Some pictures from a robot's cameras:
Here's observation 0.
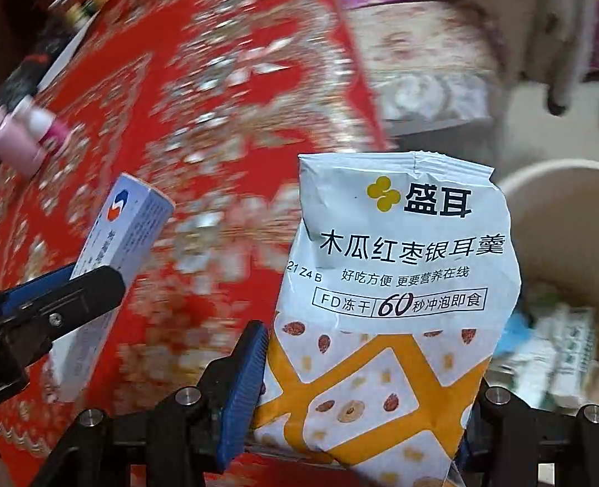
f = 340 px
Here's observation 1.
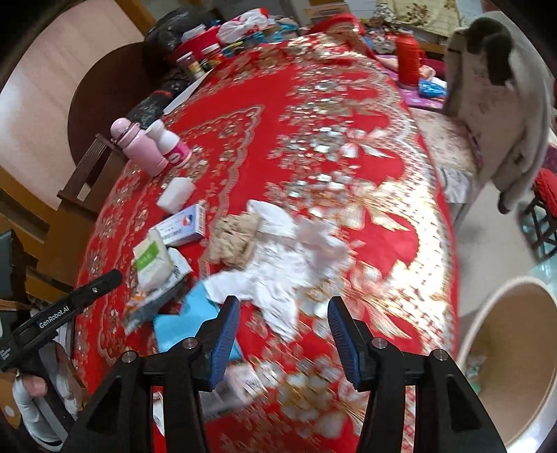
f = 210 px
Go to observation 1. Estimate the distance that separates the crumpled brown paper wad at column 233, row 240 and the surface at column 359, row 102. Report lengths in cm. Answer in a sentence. The straight-line distance between the crumpled brown paper wad at column 233, row 240 and the surface at column 359, row 102 is 32 centimeters.
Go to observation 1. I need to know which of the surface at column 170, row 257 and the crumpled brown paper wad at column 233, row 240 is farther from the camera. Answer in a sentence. Measured from the camera, the farther of the surface at column 170, row 257 and the crumpled brown paper wad at column 233, row 240 is the surface at column 170, row 257.
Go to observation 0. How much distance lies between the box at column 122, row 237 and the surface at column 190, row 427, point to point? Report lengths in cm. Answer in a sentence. Between the box at column 122, row 237 and the surface at column 190, row 427, the distance is 10 centimeters.
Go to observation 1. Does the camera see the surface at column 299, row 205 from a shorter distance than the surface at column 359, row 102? Yes.
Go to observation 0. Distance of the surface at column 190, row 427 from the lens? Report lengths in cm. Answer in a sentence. Along the camera's viewing axis, the surface at column 190, row 427 is 7 centimeters out.
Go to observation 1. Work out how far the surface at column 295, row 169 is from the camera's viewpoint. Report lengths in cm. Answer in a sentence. In camera coordinates, the surface at column 295, row 169 has a depth of 27 centimeters.
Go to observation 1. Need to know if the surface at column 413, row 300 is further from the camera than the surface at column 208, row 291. No.
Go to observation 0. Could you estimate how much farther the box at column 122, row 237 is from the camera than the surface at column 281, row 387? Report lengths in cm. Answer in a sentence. The additional distance from the camera to the box at column 122, row 237, beyond the surface at column 281, row 387, is 5 centimeters.
